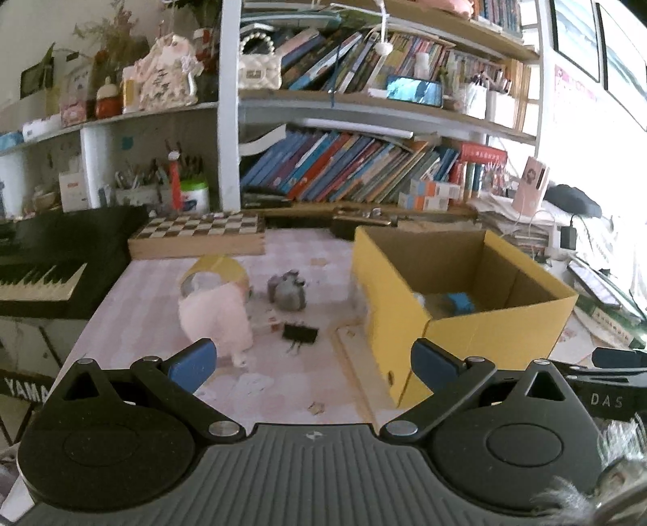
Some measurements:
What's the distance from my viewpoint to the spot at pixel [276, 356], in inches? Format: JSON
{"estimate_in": 13.7}
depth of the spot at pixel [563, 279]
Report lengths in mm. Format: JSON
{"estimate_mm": 501}
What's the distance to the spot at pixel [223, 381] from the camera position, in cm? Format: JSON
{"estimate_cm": 30.7}
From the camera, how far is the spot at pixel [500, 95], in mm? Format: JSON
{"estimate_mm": 630}
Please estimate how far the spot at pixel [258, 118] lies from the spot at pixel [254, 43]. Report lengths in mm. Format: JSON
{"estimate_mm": 284}
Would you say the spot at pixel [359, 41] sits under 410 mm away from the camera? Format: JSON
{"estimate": false}
